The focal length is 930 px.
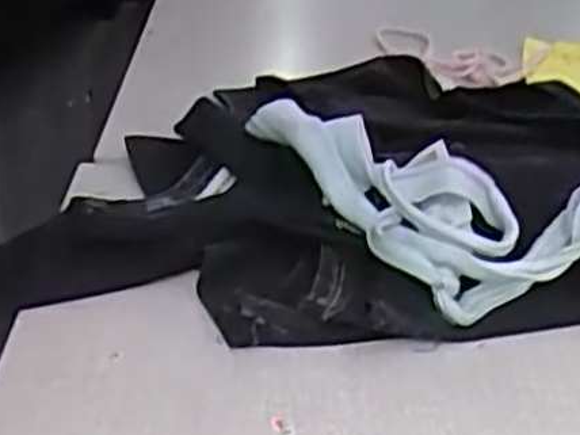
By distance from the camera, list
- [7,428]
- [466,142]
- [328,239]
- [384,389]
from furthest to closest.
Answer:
1. [466,142]
2. [328,239]
3. [384,389]
4. [7,428]

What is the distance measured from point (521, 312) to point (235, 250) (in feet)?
0.684

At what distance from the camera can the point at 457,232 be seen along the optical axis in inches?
27.44

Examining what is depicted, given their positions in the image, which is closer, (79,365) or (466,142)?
(79,365)

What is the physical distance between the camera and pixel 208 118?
33.00 inches

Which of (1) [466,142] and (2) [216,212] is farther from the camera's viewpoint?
(1) [466,142]

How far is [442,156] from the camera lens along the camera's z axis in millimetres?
731

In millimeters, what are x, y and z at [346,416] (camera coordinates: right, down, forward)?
(34, 121, 571)

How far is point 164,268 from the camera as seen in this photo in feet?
2.197

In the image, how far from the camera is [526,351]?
2.118 ft

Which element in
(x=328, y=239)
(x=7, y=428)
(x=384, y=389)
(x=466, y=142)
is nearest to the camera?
(x=7, y=428)

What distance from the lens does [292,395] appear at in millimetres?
586

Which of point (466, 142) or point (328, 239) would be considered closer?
point (328, 239)

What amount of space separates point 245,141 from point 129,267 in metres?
0.209

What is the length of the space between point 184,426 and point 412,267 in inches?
7.74

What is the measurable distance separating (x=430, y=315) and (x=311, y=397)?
11.3 centimetres

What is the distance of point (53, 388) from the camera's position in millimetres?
572

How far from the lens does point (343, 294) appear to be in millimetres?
657

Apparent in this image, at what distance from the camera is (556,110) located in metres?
0.862

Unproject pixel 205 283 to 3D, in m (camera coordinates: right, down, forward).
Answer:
(-0.061, 0.048, 0.669)

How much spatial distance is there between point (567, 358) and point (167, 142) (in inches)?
15.41

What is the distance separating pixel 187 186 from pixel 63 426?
26.9 centimetres

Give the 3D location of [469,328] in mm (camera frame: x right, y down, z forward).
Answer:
(124, 77, 654)
